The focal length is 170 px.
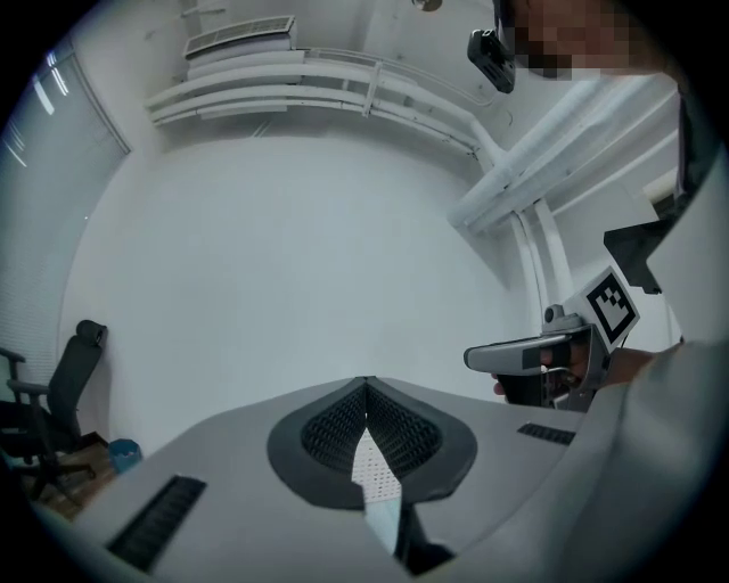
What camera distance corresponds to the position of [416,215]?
106.4 centimetres

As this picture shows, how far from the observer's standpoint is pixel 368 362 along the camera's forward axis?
2.596 feet

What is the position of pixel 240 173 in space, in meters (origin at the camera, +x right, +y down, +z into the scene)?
(-0.833, -0.802, 0.871)

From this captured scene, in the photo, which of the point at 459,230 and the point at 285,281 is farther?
the point at 459,230

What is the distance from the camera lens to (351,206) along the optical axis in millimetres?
970

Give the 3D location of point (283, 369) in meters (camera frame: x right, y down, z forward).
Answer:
(-0.373, 0.353, 0.705)

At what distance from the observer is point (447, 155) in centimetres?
138.7

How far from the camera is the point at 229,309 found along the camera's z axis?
0.707 meters

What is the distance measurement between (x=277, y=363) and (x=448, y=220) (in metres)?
1.389

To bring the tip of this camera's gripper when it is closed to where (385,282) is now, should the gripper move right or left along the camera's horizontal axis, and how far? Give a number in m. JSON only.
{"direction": "right", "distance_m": 0.102}

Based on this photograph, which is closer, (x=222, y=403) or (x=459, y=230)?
(x=222, y=403)

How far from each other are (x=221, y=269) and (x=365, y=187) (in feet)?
3.226

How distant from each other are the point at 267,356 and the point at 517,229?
5.325 feet

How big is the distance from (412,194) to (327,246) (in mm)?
748

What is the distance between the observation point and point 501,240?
3.893 feet

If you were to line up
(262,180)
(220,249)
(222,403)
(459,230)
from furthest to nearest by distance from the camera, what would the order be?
(459,230) > (262,180) > (220,249) > (222,403)

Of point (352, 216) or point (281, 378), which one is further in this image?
point (352, 216)

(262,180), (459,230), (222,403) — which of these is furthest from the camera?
(459,230)

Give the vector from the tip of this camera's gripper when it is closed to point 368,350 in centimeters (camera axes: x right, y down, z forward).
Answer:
(1.0, 22.6, 69.5)

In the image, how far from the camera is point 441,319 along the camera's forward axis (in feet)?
3.041

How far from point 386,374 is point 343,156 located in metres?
1.454

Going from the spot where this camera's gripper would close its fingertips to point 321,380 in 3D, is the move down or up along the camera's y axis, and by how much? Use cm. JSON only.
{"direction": "down", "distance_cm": 35.6}

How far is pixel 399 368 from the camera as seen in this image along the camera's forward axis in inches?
32.08

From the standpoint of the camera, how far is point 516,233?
88.1 cm

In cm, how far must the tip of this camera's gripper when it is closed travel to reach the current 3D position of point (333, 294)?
74.0

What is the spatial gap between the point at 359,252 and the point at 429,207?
26.08 inches

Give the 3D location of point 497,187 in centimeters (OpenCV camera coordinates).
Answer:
(75.4, -60.1, 74.5)
